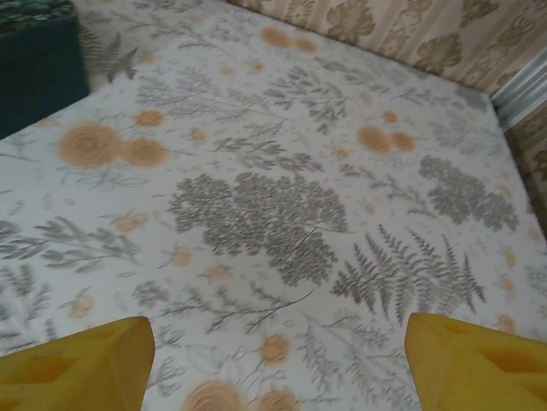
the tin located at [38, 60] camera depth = 0.233 m
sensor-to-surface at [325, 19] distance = 0.449 m
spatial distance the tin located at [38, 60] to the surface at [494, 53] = 0.547 m
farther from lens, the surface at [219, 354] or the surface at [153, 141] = the surface at [153, 141]
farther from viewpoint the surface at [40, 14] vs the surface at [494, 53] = the surface at [494, 53]
